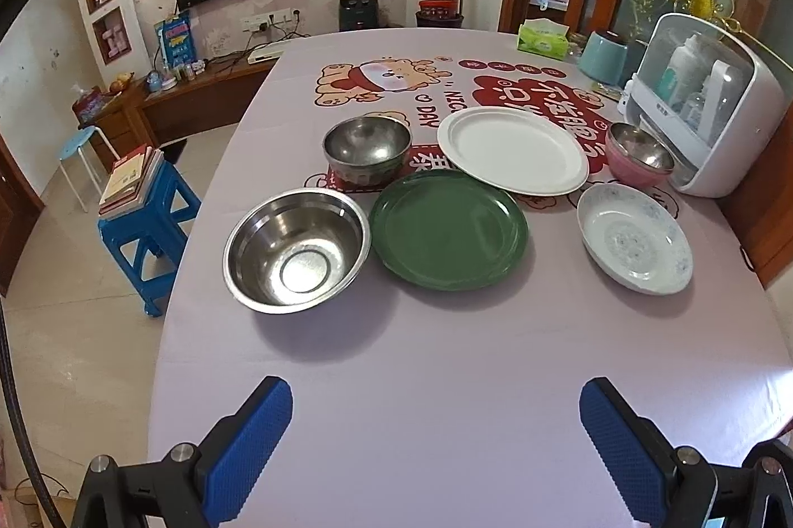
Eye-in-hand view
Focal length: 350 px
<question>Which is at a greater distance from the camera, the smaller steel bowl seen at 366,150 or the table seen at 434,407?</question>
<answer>The smaller steel bowl.</answer>
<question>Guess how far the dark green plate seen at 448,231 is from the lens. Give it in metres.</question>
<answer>0.386 metres.</answer>
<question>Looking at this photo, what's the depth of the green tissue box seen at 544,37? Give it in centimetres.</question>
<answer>70.8 centimetres.</answer>
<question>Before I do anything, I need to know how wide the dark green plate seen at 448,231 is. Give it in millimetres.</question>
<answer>174 millimetres.</answer>
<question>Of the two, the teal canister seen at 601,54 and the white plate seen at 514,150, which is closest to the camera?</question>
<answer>The white plate.</answer>
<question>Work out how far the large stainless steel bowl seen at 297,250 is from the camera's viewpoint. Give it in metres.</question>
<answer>0.370 metres.</answer>
